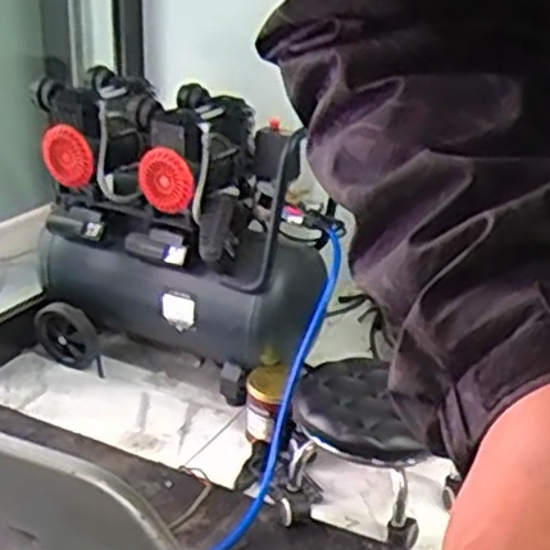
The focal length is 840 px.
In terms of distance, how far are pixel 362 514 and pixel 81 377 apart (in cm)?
64.5

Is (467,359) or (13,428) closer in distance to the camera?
(467,359)

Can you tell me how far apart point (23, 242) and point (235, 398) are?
0.899 m

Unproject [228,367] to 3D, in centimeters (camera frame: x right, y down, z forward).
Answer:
(-8.8, 17.9, 160.6)

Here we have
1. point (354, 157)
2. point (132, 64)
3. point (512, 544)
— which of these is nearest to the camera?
point (512, 544)

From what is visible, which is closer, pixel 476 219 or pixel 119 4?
pixel 476 219

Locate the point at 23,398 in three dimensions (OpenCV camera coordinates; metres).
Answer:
(-0.476, 0.236, 1.607)

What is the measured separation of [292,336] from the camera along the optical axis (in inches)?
62.94

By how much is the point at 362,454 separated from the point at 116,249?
63.1 centimetres

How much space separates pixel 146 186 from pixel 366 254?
3.992 ft

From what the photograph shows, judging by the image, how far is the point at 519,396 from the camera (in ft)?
0.776

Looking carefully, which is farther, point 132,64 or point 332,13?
point 132,64

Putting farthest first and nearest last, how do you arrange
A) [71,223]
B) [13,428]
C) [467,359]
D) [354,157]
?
[71,223] > [13,428] > [354,157] > [467,359]

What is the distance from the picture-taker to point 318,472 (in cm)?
146.5

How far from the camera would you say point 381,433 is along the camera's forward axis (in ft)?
4.111

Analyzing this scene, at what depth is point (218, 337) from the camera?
1.580 meters

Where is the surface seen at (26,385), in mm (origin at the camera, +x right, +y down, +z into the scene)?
(-480, 216, 1641)

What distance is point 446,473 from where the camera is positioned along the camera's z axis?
1.422m

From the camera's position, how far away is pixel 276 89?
2065mm

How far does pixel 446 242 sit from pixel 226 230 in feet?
4.021

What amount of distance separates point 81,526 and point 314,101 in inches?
8.19

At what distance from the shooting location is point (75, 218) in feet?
5.368

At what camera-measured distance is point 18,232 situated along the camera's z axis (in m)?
2.212
